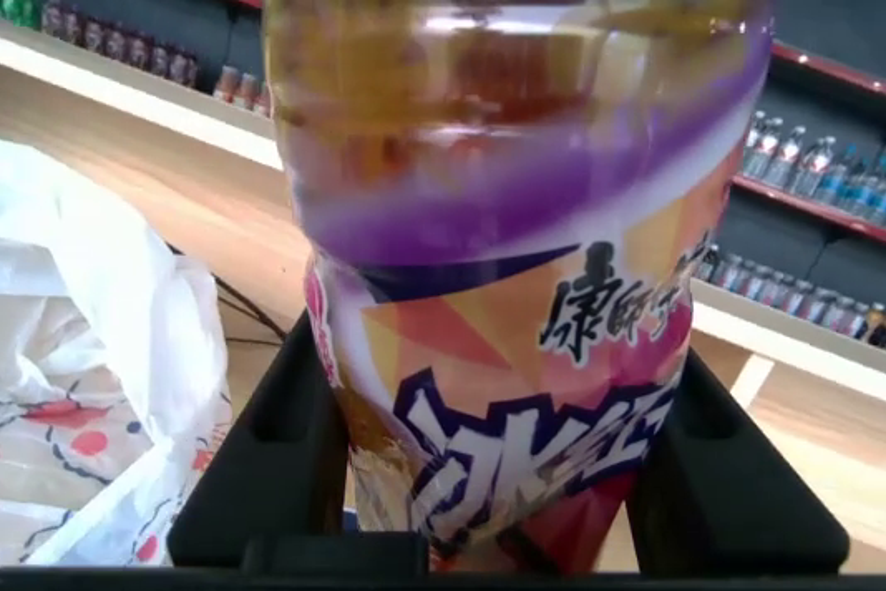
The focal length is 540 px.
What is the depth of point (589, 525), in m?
0.085
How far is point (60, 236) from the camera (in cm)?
30.8
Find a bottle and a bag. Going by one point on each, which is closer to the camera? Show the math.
Bottle: at (778, 168), depth ~ 172.3 cm
Bag: at (70, 405), depth ~ 31.8 cm
Compare the depths: 31.8 < 172.3
Answer: bag
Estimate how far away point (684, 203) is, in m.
0.060
